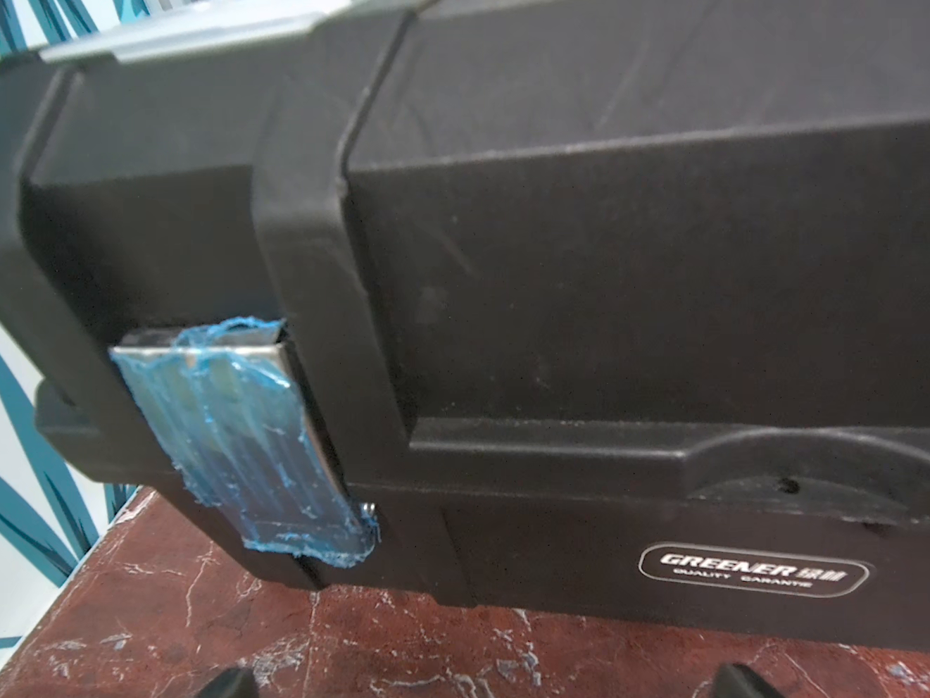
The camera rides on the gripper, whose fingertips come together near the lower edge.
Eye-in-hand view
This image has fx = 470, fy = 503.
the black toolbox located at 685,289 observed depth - 3.2 in
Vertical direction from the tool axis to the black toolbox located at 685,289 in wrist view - up
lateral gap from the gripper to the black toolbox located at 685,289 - 1.4 in right
